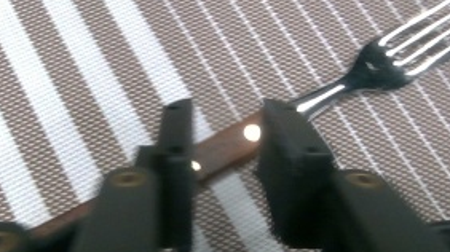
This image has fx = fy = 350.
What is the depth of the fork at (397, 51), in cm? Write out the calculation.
True span ≈ 2.3 cm
Edges: (387, 33), (413, 79)
Span in the image = √((413 - 387)² + (79 - 33)²) = 53 px
Distance from the camera = focal length × true span / span in the image = 350 × 2.3 / 53 = 15.2 cm
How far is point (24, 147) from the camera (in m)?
0.123
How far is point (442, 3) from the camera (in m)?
0.154
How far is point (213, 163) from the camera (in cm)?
11.8
